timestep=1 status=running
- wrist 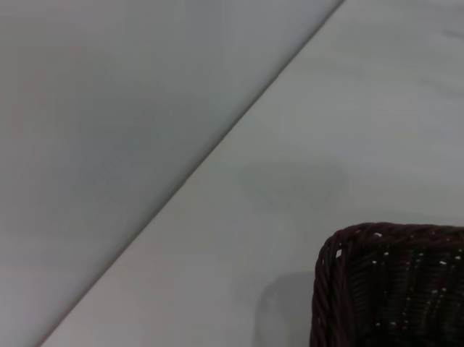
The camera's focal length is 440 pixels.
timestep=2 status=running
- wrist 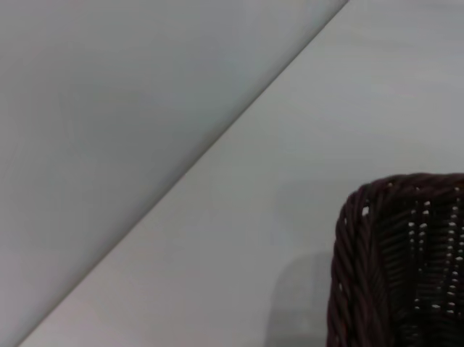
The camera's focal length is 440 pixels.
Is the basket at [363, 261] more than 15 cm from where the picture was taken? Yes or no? Yes.
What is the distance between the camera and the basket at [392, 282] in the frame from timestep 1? Depth: 29 cm.
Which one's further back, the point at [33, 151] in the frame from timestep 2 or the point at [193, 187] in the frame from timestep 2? Looks like the point at [193, 187] in the frame from timestep 2.
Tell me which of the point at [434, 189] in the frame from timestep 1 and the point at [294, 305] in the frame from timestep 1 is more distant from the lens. It's the point at [434, 189] in the frame from timestep 1.
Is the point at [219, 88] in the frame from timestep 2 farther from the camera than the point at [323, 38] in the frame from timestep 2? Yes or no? No.
